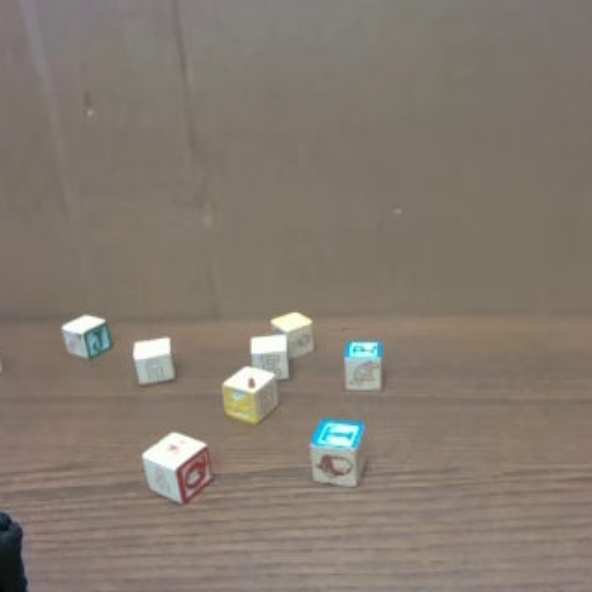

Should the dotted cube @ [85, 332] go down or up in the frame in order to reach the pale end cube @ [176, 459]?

Down.

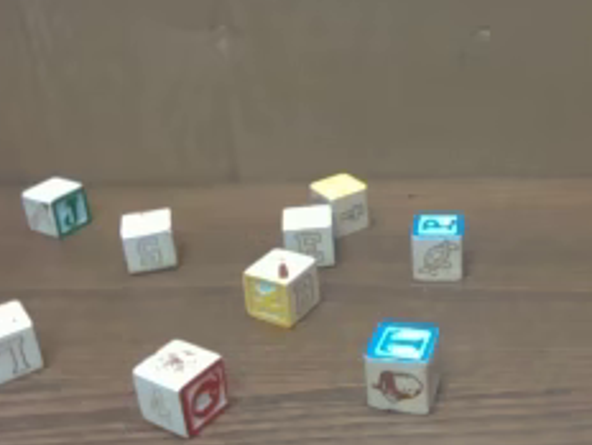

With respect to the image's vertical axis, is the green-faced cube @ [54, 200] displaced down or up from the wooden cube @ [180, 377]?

Up.

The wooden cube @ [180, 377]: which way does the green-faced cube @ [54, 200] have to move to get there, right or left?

Right.

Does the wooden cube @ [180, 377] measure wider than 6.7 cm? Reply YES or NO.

NO.

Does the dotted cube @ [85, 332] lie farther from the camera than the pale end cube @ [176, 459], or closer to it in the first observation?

Farther.

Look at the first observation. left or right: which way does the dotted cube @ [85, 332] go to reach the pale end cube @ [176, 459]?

Right.

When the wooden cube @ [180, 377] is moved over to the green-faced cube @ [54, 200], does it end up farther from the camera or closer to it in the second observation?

Farther.

